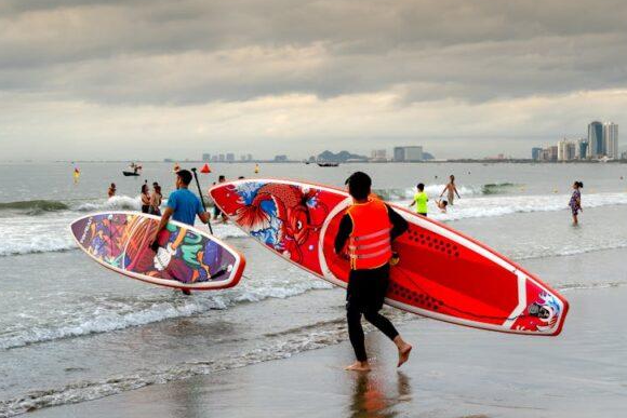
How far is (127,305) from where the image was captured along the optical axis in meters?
10.5

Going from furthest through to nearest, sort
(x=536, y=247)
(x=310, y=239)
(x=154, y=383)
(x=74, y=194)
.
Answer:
(x=74, y=194) > (x=536, y=247) > (x=310, y=239) > (x=154, y=383)

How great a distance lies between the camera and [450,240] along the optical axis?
26.7 ft

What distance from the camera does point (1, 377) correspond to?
6.75 metres

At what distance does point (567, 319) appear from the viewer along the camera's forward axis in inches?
357

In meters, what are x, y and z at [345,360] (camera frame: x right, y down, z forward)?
(0.30, 1.40, 7.24)

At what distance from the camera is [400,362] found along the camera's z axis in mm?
6730

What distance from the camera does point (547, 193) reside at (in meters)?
58.9

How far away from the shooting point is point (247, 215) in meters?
10.4

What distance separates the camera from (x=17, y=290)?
12018 mm

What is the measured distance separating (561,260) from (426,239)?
8.88 m

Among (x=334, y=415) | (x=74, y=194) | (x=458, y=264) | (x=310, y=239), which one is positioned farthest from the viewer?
(x=74, y=194)

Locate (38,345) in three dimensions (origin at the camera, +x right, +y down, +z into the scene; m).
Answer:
(-2.86, 1.42, 8.10)

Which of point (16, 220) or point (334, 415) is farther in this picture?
point (16, 220)

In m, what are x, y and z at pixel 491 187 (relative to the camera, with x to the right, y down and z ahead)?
(15.77, -1.91, 69.18)

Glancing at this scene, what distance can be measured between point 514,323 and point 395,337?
1526 mm

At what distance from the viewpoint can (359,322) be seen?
677 cm

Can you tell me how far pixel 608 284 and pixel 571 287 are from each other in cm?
75

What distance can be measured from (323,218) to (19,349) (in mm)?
3734

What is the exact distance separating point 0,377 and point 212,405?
2224 mm

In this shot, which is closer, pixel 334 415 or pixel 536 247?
pixel 334 415

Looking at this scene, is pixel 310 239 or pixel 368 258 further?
pixel 310 239

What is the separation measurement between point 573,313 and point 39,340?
612 centimetres
